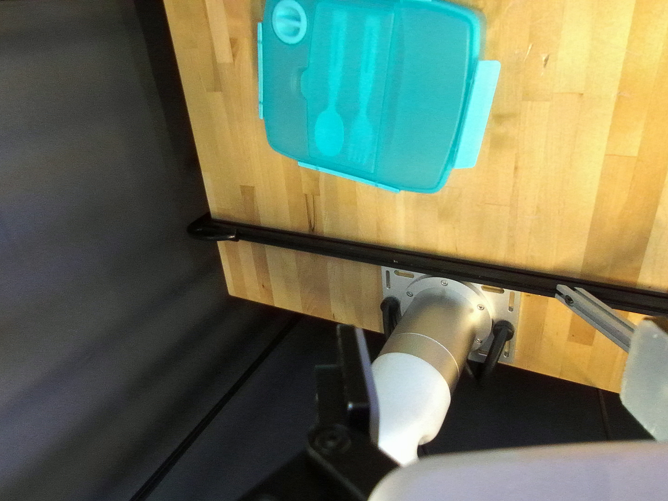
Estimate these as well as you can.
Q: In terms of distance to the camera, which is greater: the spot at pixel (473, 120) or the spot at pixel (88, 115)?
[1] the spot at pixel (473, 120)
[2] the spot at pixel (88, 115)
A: [2] the spot at pixel (88, 115)
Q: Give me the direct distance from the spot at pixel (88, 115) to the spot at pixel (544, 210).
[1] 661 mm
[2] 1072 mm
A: [1] 661 mm
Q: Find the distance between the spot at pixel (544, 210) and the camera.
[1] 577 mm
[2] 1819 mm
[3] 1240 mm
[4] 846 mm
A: [1] 577 mm
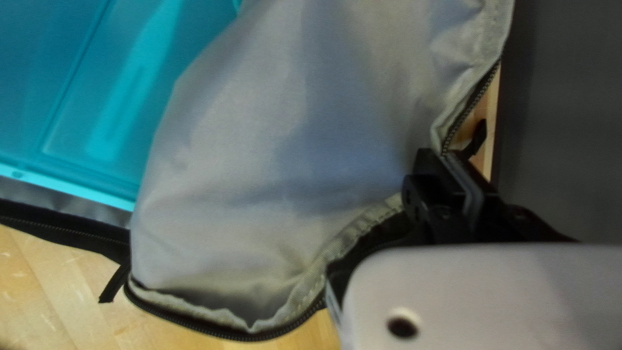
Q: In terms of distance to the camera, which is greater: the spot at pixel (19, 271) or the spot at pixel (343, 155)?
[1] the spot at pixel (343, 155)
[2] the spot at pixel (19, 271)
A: [2] the spot at pixel (19, 271)
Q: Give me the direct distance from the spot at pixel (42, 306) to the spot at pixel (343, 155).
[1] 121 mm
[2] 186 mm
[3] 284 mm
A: [3] 284 mm
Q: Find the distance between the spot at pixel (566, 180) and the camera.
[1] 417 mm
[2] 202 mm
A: [1] 417 mm
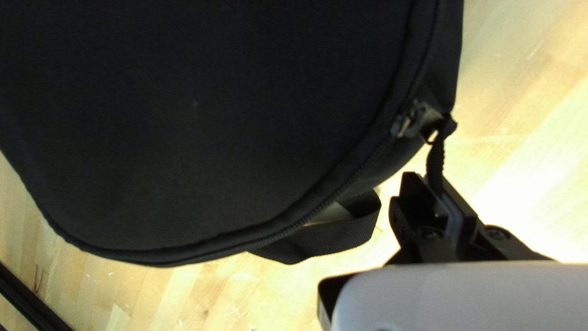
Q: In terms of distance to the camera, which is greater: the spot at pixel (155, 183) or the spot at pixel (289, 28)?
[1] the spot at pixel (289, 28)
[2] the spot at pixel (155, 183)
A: [2] the spot at pixel (155, 183)
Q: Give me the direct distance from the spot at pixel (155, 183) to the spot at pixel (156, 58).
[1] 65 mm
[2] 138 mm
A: [1] 65 mm
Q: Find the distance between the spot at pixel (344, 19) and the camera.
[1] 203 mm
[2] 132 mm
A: [2] 132 mm
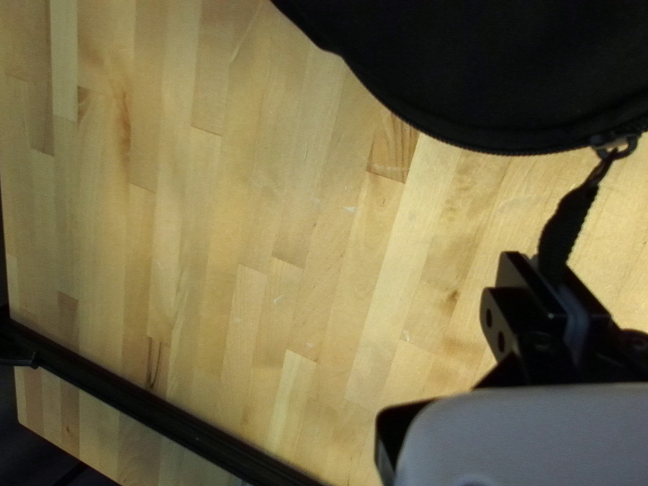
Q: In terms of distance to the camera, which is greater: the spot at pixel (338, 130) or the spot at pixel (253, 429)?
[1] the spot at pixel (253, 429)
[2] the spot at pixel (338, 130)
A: [1] the spot at pixel (253, 429)
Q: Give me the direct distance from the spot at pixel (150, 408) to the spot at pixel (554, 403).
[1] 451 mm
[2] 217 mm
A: [1] 451 mm
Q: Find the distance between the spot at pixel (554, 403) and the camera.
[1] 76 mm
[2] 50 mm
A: [1] 76 mm
